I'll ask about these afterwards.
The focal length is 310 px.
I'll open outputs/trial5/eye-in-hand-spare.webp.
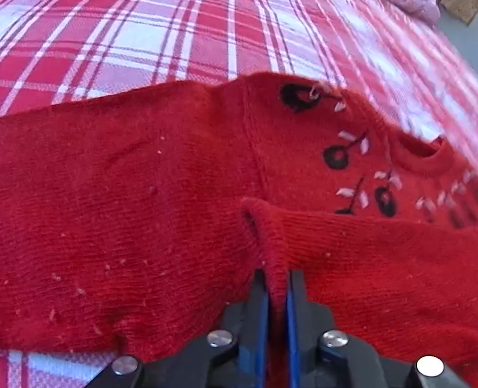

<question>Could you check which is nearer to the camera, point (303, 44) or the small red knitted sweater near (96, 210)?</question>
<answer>The small red knitted sweater near (96, 210).</answer>
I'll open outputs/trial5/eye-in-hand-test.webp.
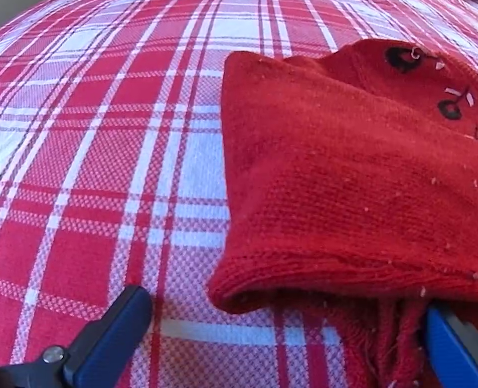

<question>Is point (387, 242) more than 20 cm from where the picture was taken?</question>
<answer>No.</answer>
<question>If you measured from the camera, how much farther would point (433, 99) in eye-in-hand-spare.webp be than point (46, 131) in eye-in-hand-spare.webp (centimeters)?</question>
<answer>24.6 cm.</answer>
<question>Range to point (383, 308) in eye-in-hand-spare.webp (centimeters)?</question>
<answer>12.8 cm.</answer>
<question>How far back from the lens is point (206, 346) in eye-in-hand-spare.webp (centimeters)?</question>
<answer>7.1 cm.</answer>
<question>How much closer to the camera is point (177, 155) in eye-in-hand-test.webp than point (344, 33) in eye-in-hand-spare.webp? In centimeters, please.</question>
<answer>26.1 cm.</answer>
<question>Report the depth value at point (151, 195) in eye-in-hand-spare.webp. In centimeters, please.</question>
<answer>15.2 cm.</answer>
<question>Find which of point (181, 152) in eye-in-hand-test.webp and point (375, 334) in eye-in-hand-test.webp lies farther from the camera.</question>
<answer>Point (181, 152) in eye-in-hand-test.webp.</answer>
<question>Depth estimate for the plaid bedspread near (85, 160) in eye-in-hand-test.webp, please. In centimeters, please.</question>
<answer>15.5 cm.</answer>
